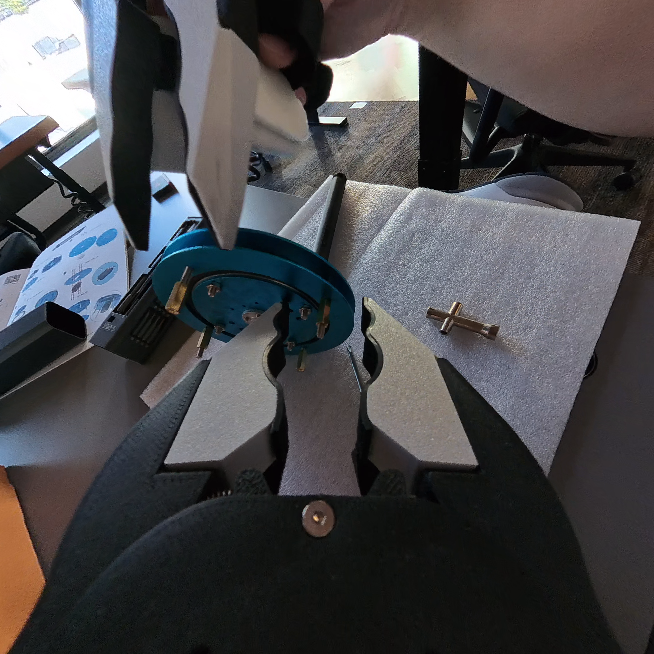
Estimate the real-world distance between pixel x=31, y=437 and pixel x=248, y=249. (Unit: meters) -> My estimate is 0.334 meters.
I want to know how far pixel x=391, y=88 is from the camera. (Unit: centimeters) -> Estimated at 193.6 centimeters.
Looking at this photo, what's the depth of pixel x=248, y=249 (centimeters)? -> It's 11.9 centimeters away.
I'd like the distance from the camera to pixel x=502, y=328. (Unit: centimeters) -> 18.3 centimeters or so.
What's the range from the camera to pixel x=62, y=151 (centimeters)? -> Roughly 242.0 centimeters from the viewpoint.
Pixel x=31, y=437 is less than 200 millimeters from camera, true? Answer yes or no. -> no
